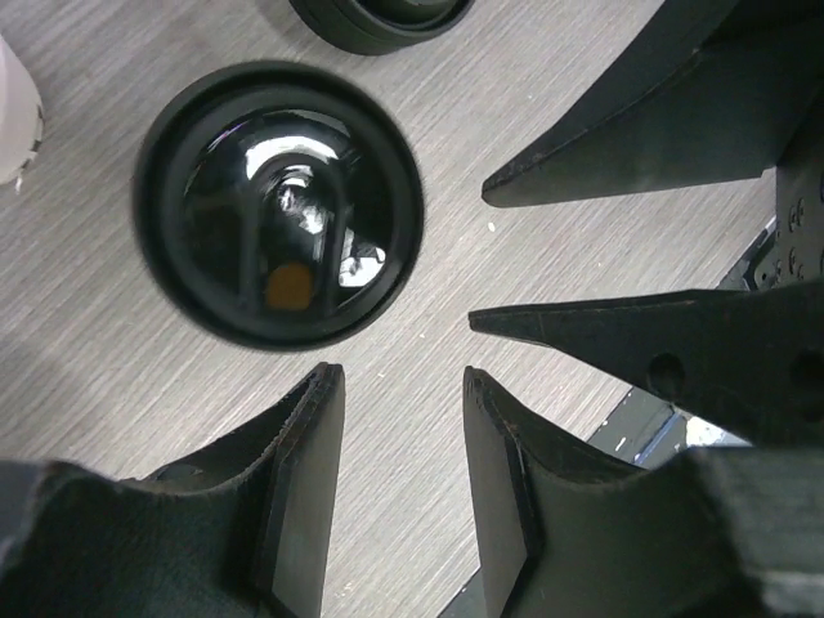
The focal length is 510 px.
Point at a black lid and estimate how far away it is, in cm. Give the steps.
Position in the image: (278, 196)
Edges: (134, 195), (423, 216)
Apparent size = sqrt((423 - 134)^2 + (216 - 195)^2) = 290 px
Actual size ≈ 8.3 cm
Depth = focal length * actual size / apparent size = 510 * 8.3 / 290 = 14.6 cm
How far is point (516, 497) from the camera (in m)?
0.075
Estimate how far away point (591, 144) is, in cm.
11.8
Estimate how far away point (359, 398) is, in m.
0.303
